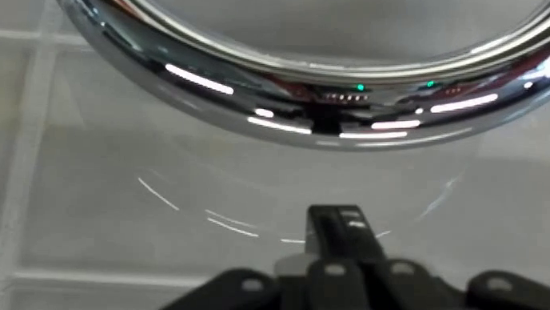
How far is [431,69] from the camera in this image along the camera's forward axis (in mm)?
186

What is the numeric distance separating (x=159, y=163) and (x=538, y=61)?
0.463 feet

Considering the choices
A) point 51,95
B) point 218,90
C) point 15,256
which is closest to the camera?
point 218,90

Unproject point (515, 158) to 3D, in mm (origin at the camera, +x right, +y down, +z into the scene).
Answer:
(106, 2, 272)

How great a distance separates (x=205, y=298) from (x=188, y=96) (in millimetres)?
81

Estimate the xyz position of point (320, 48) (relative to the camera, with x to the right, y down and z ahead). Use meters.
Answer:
(0.021, -0.049, 0.280)

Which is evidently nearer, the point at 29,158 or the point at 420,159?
the point at 29,158

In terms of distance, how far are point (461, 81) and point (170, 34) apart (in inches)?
3.54

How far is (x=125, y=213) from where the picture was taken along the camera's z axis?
22.7 centimetres

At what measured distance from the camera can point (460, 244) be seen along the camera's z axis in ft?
0.814

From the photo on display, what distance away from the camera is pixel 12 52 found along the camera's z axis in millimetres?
250

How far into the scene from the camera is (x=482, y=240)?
0.823ft

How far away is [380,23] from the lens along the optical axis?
0.963 feet

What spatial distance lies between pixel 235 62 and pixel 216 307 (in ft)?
0.288

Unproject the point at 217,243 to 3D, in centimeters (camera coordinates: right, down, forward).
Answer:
(-2.3, 3.5, 22.9)

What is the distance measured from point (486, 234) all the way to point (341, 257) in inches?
5.47

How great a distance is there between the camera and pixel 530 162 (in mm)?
273

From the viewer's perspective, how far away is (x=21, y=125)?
235mm

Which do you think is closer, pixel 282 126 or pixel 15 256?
pixel 282 126

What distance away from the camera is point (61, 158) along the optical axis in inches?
9.13

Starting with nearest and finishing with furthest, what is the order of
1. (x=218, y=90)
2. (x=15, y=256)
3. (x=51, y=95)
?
(x=218, y=90)
(x=15, y=256)
(x=51, y=95)

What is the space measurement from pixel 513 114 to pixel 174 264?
13.0 cm

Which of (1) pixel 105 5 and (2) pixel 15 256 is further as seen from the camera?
(2) pixel 15 256
